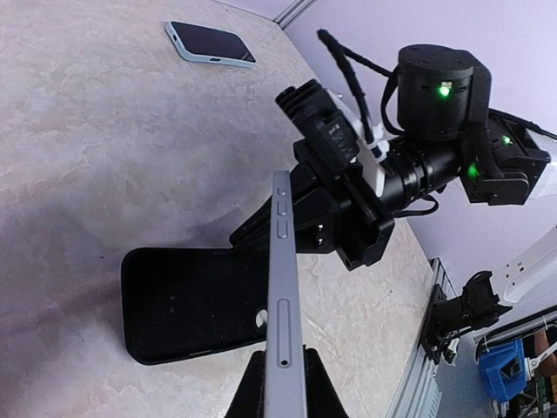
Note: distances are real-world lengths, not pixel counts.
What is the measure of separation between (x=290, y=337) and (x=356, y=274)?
1.141 feet

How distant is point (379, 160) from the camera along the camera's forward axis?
171 millimetres

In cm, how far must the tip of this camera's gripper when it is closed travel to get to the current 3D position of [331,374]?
22.4

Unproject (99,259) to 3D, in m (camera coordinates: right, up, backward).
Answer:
(-0.121, -0.034, -0.181)

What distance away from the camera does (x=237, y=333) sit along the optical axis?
0.734 feet

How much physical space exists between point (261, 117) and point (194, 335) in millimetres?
298

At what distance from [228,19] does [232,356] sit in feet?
1.776

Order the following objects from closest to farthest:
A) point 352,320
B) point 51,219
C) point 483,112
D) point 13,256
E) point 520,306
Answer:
1. point 13,256
2. point 51,219
3. point 483,112
4. point 352,320
5. point 520,306

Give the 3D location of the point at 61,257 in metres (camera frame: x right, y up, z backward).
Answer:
(-0.140, -0.031, -0.162)

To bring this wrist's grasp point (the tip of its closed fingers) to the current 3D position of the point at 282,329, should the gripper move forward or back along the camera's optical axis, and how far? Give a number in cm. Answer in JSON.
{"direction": "back", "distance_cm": 2.9}

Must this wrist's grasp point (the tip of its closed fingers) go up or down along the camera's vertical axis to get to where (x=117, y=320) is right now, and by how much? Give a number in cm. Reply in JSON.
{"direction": "down", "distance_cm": 2.1}

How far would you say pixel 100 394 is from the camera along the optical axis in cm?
14.0

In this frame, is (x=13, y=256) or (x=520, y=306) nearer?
(x=13, y=256)

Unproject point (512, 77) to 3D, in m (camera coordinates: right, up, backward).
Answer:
(0.498, 0.282, -0.483)

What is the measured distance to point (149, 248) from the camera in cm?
20.0

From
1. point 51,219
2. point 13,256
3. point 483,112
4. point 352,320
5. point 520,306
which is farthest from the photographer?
point 520,306

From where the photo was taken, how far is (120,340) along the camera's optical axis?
0.547 feet

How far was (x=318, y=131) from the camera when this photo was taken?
0.147m

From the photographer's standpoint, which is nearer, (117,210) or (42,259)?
(42,259)

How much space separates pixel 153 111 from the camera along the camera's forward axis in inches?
10.75

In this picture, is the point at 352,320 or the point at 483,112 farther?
the point at 352,320

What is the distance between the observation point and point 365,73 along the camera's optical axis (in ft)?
2.174

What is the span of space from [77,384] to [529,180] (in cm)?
37.7

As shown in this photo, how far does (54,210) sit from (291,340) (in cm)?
19.0

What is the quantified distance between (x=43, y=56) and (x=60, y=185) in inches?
5.53

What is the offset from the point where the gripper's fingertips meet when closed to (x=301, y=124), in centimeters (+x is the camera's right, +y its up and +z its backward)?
(0.9, 9.2, -5.2)

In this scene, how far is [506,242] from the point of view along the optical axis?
0.590 metres
